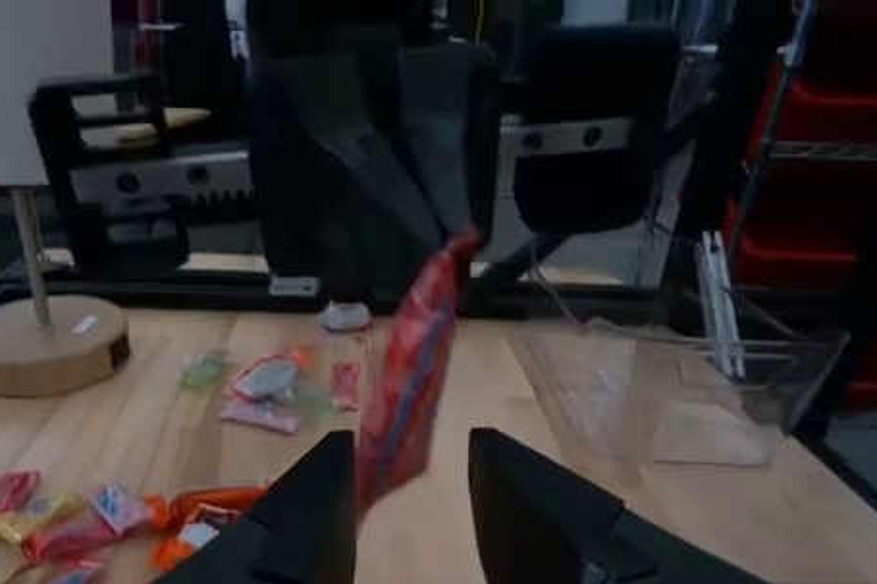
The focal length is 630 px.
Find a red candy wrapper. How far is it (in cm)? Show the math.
Pixel: (398, 415)
Edge pixels: (385, 361), (445, 375)
Size in the image = sqrt((445 - 385)**2 + (375 - 361)**2) = 62 px
Actual size ~ 1.1 cm
Depth = focal length * actual size / size in the image = 630 * 1.1 / 62 = 11.2 cm
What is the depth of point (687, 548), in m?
0.065
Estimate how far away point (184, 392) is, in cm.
52.1
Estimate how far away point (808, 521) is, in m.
0.407
